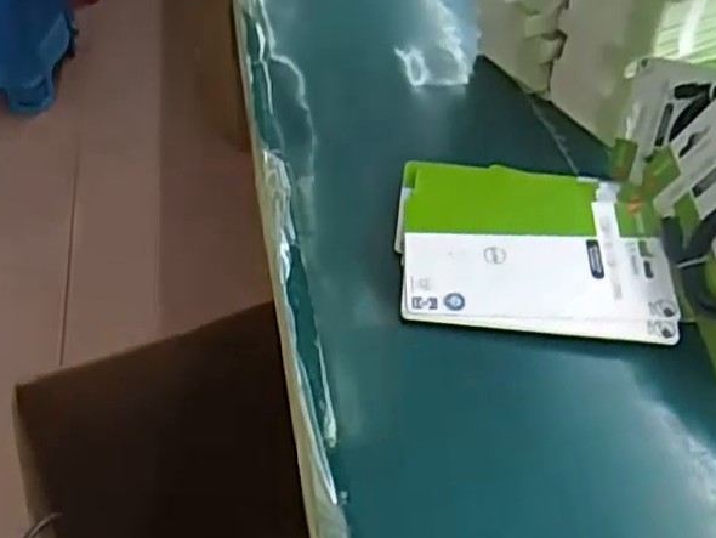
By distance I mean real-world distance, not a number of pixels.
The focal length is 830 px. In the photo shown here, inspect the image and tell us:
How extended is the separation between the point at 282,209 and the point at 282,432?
0.36 m

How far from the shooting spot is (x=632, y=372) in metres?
0.57

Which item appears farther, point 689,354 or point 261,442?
point 261,442

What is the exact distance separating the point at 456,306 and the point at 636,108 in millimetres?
256

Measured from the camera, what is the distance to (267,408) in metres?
0.92

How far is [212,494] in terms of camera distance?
96.0 cm

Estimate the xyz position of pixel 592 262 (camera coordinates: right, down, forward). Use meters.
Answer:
(0.163, -0.004, 0.611)

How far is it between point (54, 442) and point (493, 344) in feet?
1.89

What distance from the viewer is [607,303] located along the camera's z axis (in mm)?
592

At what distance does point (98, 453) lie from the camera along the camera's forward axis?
0.93 meters

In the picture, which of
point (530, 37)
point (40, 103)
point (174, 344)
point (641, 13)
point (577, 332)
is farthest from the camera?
point (40, 103)

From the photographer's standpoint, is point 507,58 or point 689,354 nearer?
point 689,354

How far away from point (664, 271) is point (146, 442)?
59.2cm

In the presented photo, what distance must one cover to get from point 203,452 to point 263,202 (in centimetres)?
38.0

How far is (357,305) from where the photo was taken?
597 mm

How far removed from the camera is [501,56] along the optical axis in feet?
2.82

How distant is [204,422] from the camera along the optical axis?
925mm

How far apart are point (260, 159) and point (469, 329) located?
244 mm

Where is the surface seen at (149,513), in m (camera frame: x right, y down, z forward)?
(-0.246, 0.288, 0.963)

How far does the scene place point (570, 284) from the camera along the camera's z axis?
1.958 ft

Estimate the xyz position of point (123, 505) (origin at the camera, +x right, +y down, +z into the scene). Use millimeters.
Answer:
(-276, 279, 957)

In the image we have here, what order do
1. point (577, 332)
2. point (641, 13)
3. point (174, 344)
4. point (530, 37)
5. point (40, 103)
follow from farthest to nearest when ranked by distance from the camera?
point (40, 103) > point (174, 344) > point (530, 37) > point (641, 13) > point (577, 332)

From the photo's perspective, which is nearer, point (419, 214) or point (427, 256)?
point (427, 256)
